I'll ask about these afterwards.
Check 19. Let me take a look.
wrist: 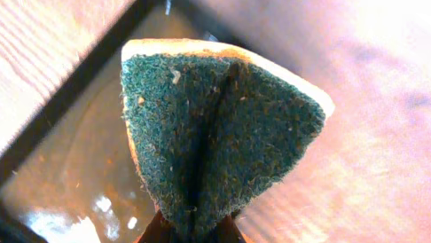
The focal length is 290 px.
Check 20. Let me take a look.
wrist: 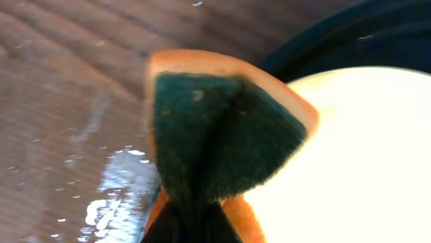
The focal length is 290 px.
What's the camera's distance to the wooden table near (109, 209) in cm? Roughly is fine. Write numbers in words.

Sixteen centimetres

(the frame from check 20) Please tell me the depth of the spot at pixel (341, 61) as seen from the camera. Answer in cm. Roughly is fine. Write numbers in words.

Fifteen centimetres

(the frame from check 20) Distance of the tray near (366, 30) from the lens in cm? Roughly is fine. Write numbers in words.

Fifteen centimetres

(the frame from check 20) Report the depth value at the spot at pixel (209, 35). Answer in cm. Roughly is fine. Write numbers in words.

Fifteen centimetres

